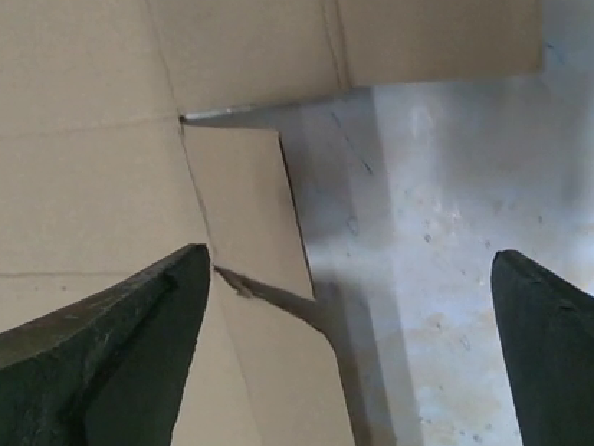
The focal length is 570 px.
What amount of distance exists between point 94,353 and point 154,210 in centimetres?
13.6

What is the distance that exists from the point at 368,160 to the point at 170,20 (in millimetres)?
79

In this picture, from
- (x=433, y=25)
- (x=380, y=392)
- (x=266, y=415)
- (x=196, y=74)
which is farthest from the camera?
(x=266, y=415)

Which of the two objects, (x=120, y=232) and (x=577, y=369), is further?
(x=120, y=232)

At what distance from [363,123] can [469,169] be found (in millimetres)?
36

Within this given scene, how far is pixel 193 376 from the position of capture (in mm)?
251

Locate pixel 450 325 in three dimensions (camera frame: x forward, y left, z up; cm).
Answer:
(19.1, -5.3, -3.5)

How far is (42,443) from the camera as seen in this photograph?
7.6cm

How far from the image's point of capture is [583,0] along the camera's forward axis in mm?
135

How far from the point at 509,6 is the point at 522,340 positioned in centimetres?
8.2

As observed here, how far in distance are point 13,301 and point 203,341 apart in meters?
0.102

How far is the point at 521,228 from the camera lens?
0.167m

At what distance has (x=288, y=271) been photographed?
0.184 meters

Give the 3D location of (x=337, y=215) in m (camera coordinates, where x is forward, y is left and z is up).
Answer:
(0.191, -0.014, 0.003)

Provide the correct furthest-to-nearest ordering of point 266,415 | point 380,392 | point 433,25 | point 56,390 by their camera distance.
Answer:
1. point 266,415
2. point 380,392
3. point 433,25
4. point 56,390

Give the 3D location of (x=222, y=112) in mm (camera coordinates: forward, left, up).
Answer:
(192, 25, 37)

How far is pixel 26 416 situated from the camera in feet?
0.237

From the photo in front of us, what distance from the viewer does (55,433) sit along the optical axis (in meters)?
0.079

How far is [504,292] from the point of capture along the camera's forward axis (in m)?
0.134

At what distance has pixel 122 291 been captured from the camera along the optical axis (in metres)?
0.112

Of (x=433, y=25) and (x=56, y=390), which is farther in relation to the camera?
(x=433, y=25)

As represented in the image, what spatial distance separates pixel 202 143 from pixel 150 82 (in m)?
0.027
